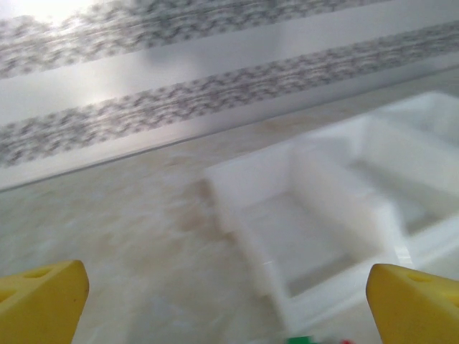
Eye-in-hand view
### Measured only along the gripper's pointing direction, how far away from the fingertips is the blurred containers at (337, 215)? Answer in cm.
18.3 centimeters

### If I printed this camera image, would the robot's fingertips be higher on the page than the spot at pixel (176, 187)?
no

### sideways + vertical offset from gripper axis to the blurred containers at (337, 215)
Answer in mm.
118 millimeters right, then 100 millimeters down

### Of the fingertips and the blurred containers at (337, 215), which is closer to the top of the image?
the blurred containers at (337, 215)

